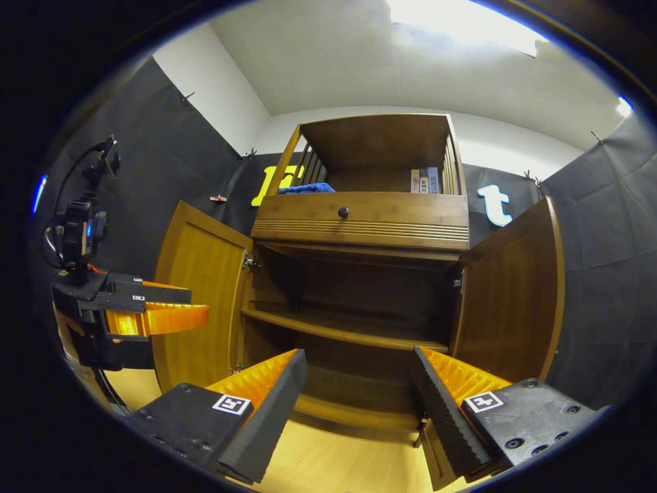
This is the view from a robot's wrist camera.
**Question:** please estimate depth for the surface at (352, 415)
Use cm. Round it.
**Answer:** 43

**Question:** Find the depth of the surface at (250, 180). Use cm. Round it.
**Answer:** 126

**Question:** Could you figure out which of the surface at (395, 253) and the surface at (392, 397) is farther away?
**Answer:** surface at (392, 397)

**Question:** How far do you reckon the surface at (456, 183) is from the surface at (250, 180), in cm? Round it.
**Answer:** 116

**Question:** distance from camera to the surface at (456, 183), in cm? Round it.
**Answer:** 53

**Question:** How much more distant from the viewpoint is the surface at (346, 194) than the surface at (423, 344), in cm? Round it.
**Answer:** 13

